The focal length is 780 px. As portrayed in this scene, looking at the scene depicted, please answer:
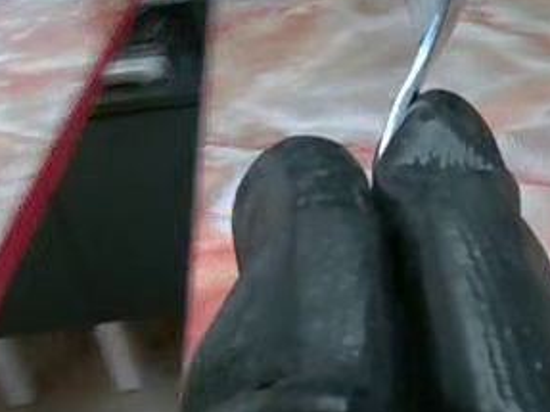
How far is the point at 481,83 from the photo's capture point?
19.14 inches

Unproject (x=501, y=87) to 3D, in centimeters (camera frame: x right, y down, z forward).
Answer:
(13.8, -7.4, 47.5)

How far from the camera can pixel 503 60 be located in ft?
1.693

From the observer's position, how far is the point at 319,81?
496 mm

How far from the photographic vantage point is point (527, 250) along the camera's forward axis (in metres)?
0.073

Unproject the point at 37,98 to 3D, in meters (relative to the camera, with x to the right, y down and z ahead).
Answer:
(-0.174, -0.077, 0.595)

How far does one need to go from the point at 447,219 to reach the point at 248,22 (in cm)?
58.4

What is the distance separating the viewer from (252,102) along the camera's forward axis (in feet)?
1.580

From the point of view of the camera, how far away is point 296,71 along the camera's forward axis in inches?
20.49

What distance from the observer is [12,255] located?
1.330 feet

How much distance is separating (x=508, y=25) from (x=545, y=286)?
1.838 feet

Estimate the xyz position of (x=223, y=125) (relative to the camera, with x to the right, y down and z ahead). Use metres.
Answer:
(-0.031, -0.046, 0.456)

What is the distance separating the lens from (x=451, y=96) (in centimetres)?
10.0

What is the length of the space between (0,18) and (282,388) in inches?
31.59

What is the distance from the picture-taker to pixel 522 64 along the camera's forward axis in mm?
506
